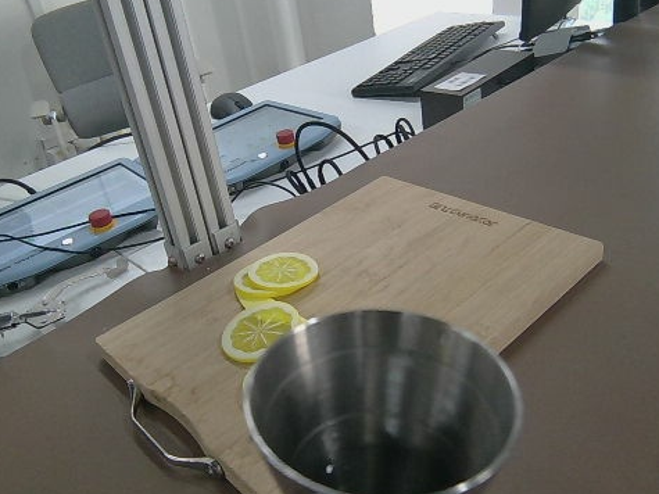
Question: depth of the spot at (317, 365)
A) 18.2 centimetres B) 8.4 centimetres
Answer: A

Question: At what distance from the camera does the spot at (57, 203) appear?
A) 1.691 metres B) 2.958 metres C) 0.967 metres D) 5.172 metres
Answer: C

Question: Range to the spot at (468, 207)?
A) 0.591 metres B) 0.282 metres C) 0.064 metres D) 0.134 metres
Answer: A

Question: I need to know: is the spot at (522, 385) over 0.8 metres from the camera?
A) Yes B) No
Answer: B

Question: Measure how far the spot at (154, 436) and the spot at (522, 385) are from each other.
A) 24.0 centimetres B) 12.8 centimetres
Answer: A

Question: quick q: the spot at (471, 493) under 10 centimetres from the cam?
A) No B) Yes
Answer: A

